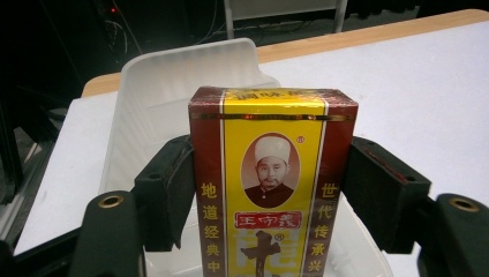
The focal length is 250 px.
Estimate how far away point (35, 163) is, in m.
1.105
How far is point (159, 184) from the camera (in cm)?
6.6
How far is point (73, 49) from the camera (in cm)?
107.1
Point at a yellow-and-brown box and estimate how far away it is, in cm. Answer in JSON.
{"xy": [272, 134], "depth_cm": 8.6}
